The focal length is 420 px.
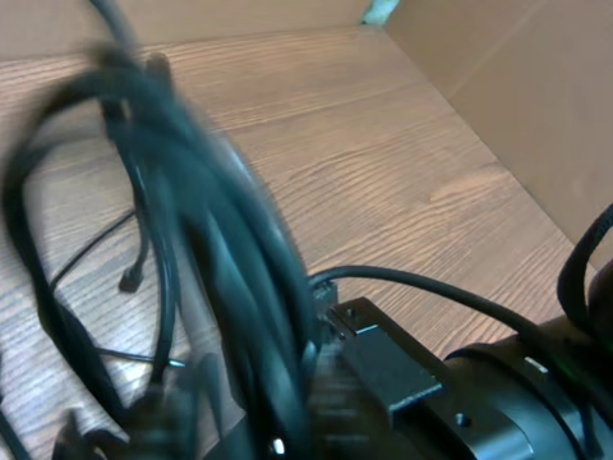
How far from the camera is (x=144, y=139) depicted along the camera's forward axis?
0.108m

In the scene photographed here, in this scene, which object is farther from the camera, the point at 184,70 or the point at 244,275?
the point at 184,70

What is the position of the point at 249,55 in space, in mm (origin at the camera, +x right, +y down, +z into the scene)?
(-90, -272, 641)

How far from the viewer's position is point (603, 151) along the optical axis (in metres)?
0.710

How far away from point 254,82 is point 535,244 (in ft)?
1.771

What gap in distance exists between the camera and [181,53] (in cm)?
57.5

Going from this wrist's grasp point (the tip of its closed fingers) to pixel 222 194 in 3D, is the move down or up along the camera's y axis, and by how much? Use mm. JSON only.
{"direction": "up", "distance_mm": 43}

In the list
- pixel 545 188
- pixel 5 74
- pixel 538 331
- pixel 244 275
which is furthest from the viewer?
pixel 545 188

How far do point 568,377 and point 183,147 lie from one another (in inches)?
5.04

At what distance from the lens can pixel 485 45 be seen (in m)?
0.768

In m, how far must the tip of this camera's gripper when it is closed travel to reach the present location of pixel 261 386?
0.009

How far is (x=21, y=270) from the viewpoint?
1.124 ft

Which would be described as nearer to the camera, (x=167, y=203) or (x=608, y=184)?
(x=167, y=203)

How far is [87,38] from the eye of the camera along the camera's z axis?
0.484 m

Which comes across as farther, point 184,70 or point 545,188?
point 545,188

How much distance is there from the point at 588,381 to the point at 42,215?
16.61 inches

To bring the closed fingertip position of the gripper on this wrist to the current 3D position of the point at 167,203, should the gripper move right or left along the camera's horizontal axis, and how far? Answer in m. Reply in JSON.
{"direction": "left", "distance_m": 0.028}

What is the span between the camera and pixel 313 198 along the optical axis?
1.812 ft

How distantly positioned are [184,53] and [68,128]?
21.9 centimetres

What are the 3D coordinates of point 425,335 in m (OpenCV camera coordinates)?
(0.145, 0.130, 0.525)

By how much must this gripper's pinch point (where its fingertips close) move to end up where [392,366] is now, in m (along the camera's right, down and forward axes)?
(0.031, 0.000, 0.011)

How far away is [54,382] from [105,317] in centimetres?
6.6

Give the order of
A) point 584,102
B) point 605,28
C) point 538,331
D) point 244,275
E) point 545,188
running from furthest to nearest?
1. point 545,188
2. point 584,102
3. point 605,28
4. point 538,331
5. point 244,275

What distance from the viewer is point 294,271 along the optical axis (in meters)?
0.112

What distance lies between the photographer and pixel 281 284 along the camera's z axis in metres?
0.109

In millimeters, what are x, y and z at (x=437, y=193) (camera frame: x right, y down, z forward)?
(207, -58, 684)

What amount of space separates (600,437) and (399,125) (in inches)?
25.99
